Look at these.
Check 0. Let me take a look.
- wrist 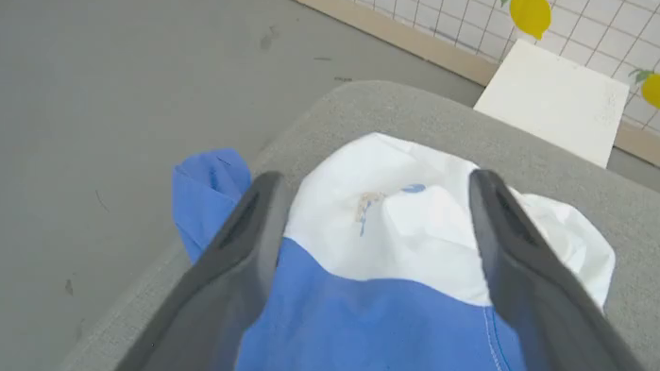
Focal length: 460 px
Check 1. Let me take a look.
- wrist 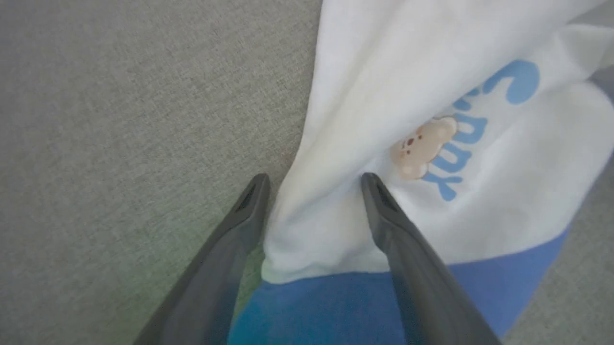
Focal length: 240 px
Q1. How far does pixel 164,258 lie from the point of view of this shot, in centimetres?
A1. 9.0

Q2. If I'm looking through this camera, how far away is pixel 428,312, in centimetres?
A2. 5.5

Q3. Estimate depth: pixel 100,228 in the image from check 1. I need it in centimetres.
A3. 9.1

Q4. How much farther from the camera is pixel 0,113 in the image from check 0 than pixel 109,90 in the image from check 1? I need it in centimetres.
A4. 76.2

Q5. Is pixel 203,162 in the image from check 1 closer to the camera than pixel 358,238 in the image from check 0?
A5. yes

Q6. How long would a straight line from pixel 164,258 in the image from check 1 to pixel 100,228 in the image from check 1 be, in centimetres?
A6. 3.0

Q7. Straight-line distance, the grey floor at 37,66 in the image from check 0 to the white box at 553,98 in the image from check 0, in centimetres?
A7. 98.6

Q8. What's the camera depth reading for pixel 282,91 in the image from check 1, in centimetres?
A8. 10.8

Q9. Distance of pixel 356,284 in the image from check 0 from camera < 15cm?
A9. no

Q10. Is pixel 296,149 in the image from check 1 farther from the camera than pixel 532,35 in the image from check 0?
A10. no

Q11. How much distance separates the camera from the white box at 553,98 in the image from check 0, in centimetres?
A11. 74.4

